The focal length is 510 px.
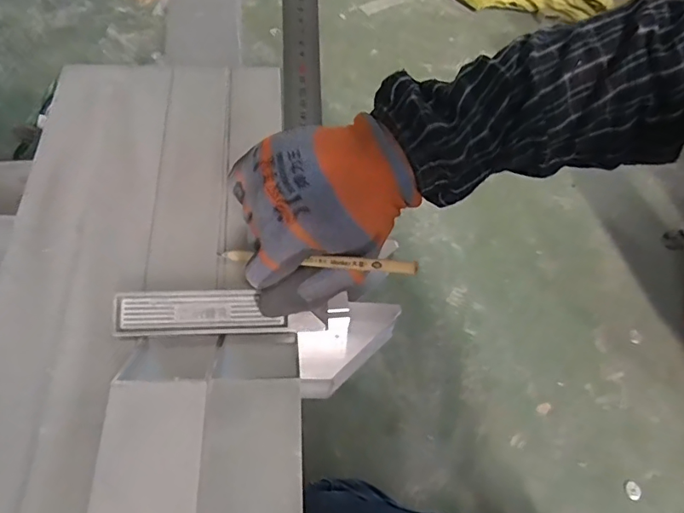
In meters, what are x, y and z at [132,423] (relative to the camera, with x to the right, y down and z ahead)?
(-0.109, 0.087, 0.260)

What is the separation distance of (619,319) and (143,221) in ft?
3.535

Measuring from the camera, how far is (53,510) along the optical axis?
0.279 m

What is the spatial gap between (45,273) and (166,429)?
16.6 cm

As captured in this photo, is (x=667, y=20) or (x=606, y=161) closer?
(x=667, y=20)

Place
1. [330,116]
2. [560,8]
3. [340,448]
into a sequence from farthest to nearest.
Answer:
[560,8]
[330,116]
[340,448]

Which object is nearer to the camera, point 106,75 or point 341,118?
point 106,75

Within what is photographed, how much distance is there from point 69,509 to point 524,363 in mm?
939

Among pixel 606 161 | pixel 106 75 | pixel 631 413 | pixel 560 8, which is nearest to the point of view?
pixel 606 161

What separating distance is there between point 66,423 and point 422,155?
27.4 centimetres

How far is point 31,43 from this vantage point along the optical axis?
1453 mm

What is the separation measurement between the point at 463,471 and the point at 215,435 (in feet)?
2.533

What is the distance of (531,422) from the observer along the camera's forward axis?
3.225 feet

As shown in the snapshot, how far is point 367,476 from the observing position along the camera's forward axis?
2.905ft

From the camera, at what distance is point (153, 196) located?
1.345ft

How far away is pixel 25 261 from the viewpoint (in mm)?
357

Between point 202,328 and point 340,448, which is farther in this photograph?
point 340,448

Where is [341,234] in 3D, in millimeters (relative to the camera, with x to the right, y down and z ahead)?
(-1, -13, 312)

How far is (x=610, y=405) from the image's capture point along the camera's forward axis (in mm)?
1012

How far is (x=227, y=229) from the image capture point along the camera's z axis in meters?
0.392

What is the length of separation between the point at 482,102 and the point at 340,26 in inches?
54.53

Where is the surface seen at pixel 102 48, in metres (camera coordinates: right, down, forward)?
(-0.677, -0.589, 1.428)

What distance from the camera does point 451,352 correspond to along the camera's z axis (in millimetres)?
1048
